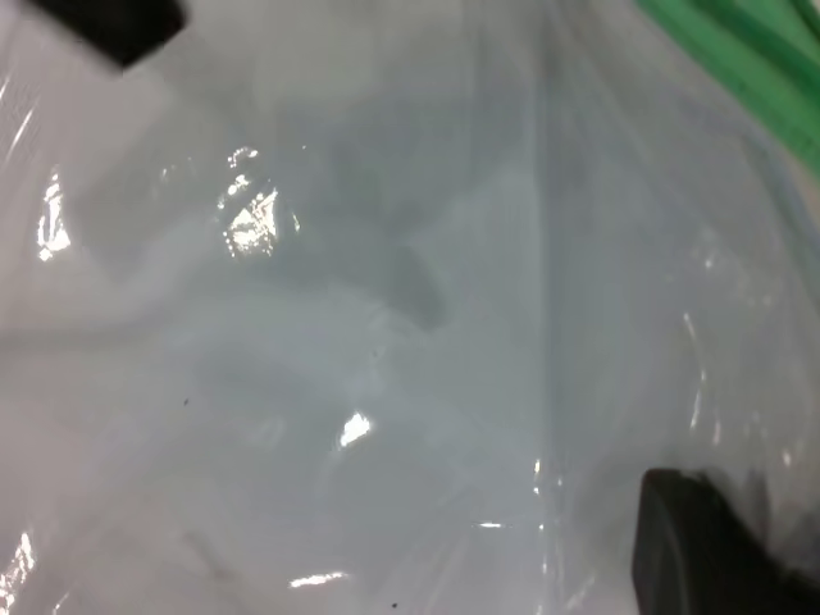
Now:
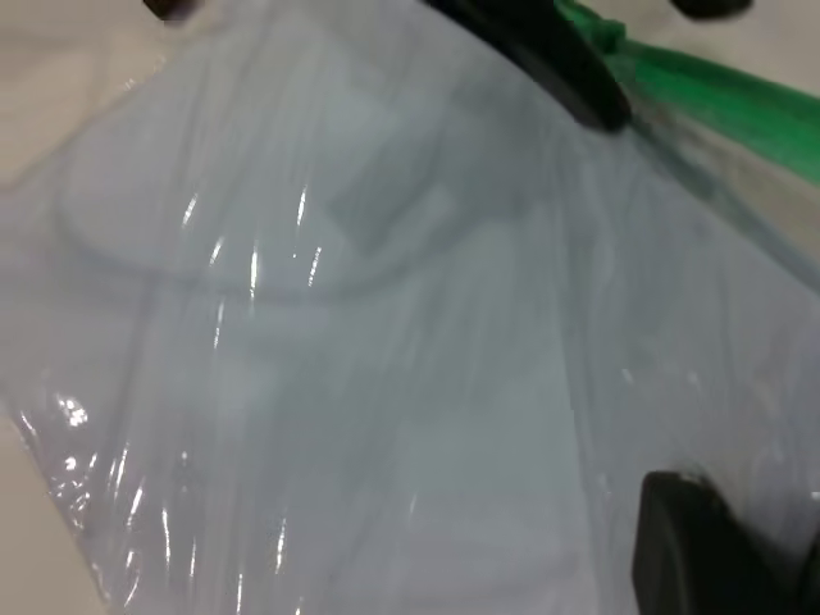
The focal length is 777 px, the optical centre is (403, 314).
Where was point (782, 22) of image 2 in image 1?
out of view
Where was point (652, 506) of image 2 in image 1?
on the gripper
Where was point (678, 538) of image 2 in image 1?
on the gripper
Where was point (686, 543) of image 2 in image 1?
on the gripper
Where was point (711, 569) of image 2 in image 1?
on the gripper
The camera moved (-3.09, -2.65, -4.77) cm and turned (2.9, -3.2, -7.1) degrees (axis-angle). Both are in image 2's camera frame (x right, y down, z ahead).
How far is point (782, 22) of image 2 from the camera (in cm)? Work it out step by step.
Match in image 1: out of view, so can't triangulate
Estimated depth: about 25.1 cm
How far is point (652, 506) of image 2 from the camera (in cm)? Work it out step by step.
Match in image 1: it moves with the camera, so can't triangulate
Estimated depth: about 11.5 cm
